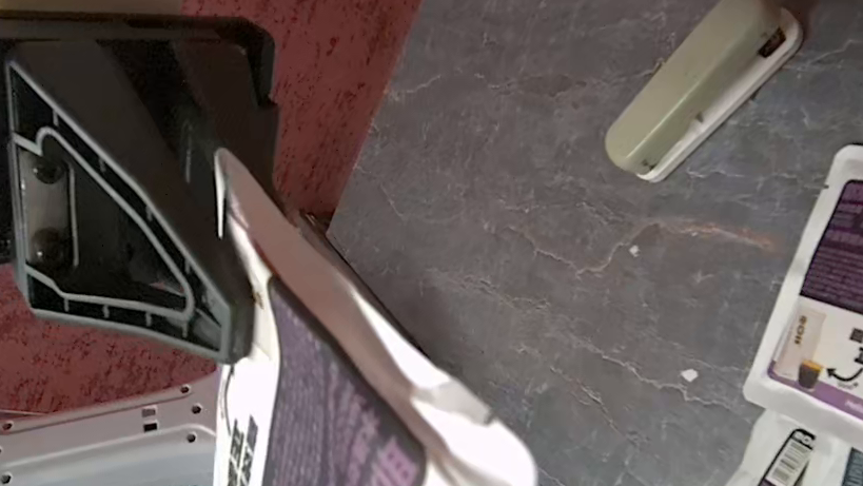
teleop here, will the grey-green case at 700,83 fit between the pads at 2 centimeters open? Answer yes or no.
no
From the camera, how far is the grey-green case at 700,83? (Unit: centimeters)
37.3 centimeters
